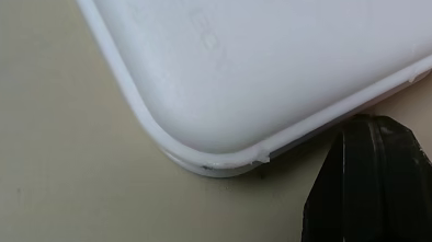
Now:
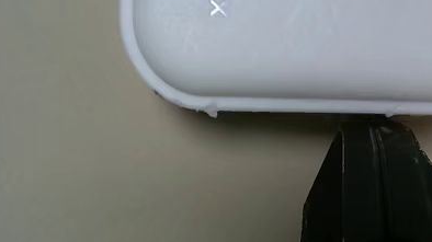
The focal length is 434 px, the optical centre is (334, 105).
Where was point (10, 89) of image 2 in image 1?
out of view
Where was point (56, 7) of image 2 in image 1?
out of view
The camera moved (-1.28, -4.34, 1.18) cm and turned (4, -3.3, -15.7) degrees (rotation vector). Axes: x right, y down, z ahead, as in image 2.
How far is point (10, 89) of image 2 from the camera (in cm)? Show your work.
Same point in image 1: out of view, so can't triangulate
Depth ≈ 9.3 cm
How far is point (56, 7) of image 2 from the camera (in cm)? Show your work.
Same point in image 1: out of view, so can't triangulate
Depth ≈ 9.9 cm
